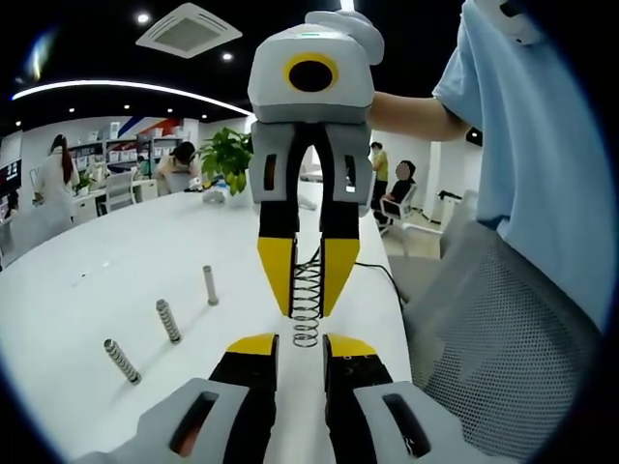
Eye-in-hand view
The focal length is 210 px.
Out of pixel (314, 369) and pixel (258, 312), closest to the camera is pixel (314, 369).
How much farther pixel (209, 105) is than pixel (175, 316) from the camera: 172 in.
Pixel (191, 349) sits 7 in from the camera.
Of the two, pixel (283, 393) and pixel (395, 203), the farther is pixel (395, 203).
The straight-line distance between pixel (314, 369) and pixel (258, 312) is 4 in.
